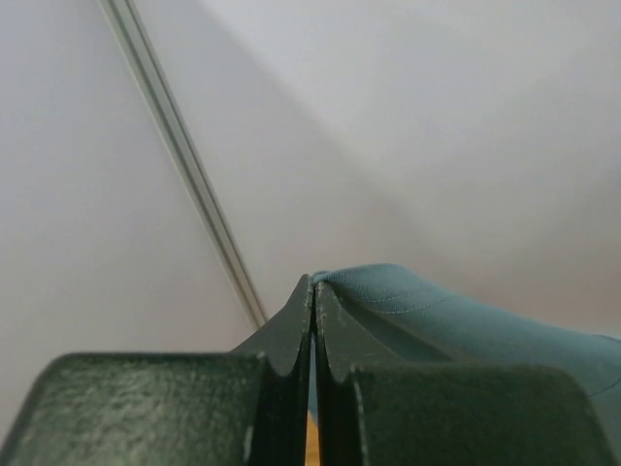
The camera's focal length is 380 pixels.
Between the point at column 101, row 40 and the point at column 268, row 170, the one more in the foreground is the point at column 101, row 40.
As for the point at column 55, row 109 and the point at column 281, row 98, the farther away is the point at column 281, row 98.
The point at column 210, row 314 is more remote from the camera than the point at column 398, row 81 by 10.7 cm.
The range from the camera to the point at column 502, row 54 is 50.6 cm.
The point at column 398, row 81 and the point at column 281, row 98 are 17.4 cm apart.
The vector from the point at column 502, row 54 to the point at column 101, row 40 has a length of 53.8 cm.
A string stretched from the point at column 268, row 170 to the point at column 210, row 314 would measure 26.5 cm.
